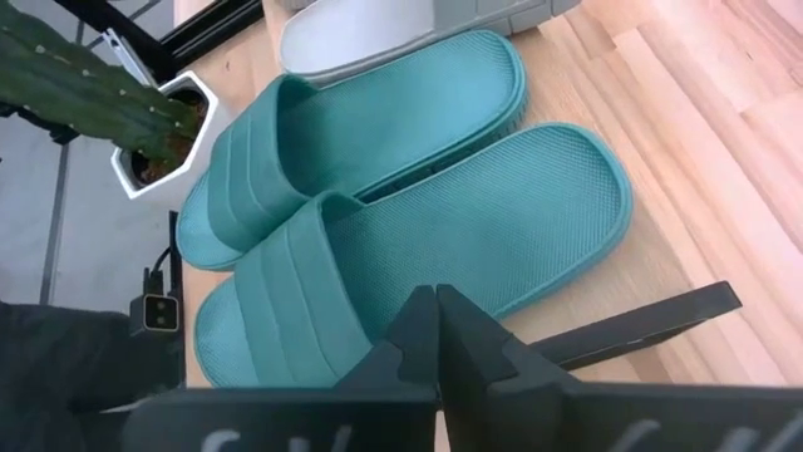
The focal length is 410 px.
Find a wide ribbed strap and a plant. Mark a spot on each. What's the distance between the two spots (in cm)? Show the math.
Wide ribbed strap: pixel (308, 340), depth ≈ 19.7 cm
Plant: pixel (82, 93), depth ≈ 33.2 cm
Offset in the image plane ≈ 27.1 cm
Depth offset = 33.2 − 19.7 = 13.5 cm
Distance = √(offset in the image plane² + depth offset²) = √(27.1² + 13.5²) = 30.3 cm
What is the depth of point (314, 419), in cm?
3.5
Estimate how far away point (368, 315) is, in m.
0.21
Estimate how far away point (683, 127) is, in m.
0.35
